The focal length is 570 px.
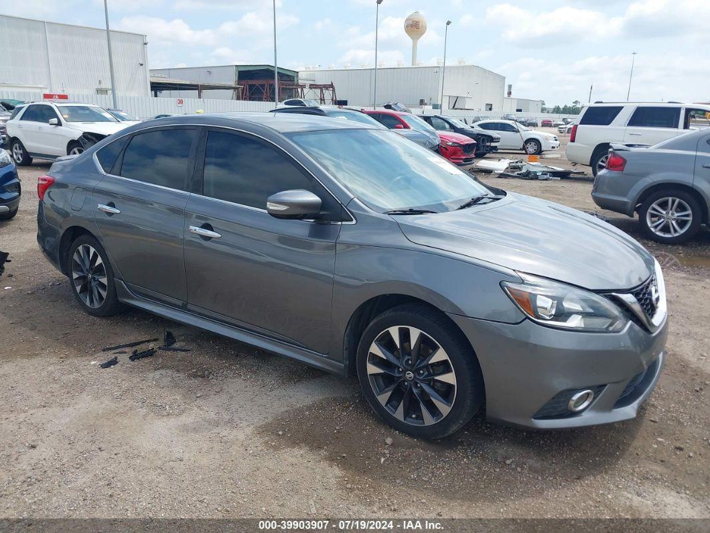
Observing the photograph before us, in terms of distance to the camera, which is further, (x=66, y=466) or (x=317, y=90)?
(x=317, y=90)

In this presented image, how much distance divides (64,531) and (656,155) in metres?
7.99

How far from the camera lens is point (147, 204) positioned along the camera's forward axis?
412 cm

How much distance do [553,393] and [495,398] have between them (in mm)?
280

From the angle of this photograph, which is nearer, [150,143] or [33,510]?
[33,510]

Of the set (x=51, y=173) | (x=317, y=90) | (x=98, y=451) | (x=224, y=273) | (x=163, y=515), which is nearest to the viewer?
(x=163, y=515)

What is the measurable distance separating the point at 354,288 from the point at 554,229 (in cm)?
125

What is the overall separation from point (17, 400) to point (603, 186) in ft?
24.8

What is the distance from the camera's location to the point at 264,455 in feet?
9.85

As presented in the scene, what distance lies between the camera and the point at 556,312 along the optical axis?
8.83 ft

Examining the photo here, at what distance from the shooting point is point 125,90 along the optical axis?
46.0 m

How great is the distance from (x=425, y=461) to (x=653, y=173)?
643cm

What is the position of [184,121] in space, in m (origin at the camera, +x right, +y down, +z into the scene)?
(-1.25, -1.07, 4.18)

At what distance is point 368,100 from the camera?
75.2 m

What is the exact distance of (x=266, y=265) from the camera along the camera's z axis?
3.50 meters

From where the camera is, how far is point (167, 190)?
4066mm

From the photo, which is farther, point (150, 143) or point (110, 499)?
point (150, 143)

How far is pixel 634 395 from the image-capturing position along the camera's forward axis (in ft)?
9.65

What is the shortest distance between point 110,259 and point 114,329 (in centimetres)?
60

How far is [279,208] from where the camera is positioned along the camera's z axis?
10.5ft

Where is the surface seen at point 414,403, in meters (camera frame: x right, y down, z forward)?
(0.33, 0.75, 3.13)

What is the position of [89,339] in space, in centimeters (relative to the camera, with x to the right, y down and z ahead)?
(-209, 57, 449)

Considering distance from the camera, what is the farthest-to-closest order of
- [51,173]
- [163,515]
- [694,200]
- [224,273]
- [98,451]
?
[694,200] → [51,173] → [224,273] → [98,451] → [163,515]
